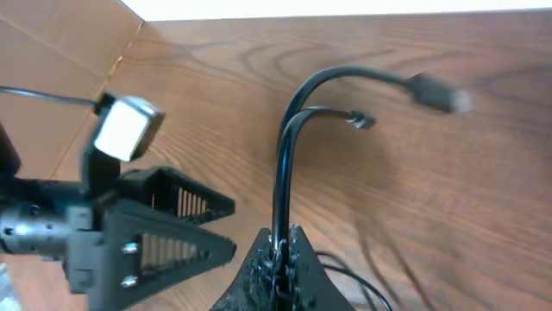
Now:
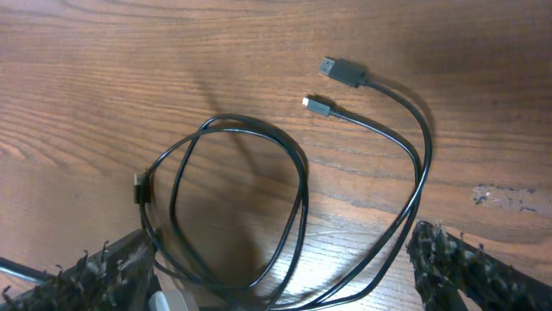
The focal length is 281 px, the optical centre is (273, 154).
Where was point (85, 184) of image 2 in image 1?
hidden
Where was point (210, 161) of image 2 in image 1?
[344, 221]
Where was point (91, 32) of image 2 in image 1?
[265, 94]
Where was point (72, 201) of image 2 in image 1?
hidden
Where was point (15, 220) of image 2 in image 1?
hidden
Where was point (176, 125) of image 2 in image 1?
[320, 183]
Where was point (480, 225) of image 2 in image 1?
out of view
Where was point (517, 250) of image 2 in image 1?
out of view
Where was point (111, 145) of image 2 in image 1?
[258, 182]
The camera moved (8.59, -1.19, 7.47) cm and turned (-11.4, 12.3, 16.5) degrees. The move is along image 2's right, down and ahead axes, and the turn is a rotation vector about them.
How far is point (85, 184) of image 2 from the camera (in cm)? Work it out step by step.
Same point in image 1: hidden, so can't triangulate
Depth by eye: about 35.6 cm
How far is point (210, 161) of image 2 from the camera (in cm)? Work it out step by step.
Same point in image 1: (344, 221)
Lens distortion: small
With the camera's turn undone = (344, 221) rotated by (11.4, -12.3, -16.5) degrees = (289, 150)
Shift in x = 289 - 210 = 79 px
Pixels from centre = 289 - 273 = 16 px
Depth = (focal length * move right - pixels from centre * move ahead) / shift = (281 * 8.59 - 16 * 7.47) / 79 = (2413.79 - 119.52) / 79 = 2294.27 / 79 = 29.0 cm
